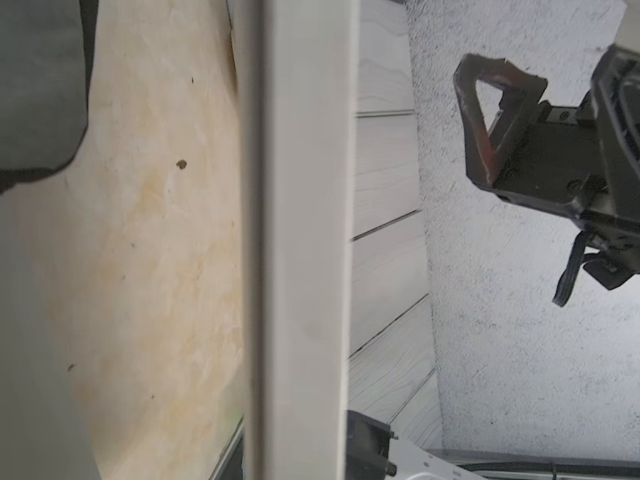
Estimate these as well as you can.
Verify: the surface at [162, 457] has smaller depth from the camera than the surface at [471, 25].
Yes
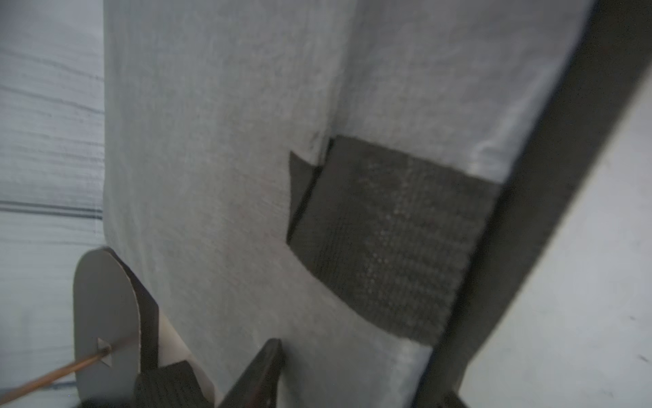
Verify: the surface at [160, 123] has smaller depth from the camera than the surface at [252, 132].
No
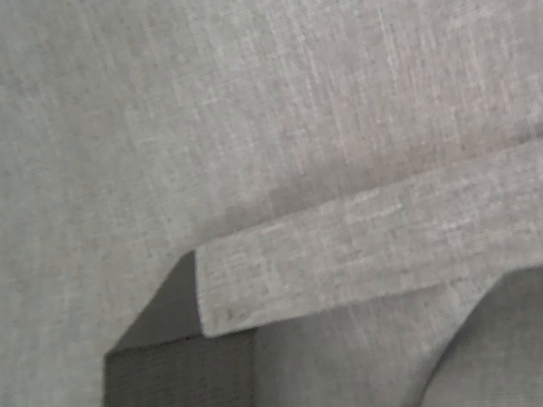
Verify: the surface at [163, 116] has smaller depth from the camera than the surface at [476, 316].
No
